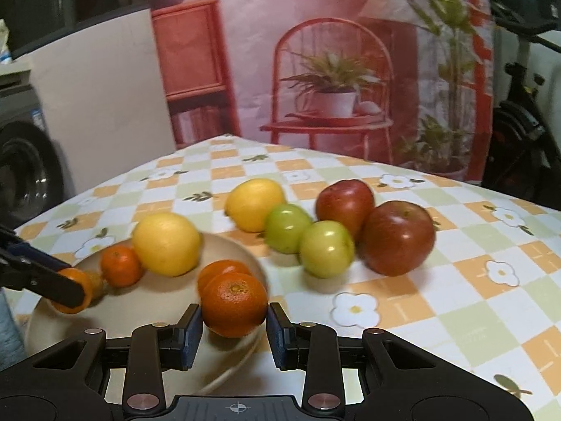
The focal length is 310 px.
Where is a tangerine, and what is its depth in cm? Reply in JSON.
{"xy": [233, 301], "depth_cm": 13.4}
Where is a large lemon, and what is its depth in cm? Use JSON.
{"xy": [165, 240], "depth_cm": 24.8}
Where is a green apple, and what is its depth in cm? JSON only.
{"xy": [286, 223], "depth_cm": 27.0}
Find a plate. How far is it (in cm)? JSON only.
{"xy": [158, 297], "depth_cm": 25.1}
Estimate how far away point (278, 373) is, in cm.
18.1
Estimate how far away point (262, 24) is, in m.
0.746
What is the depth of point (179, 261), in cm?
25.1
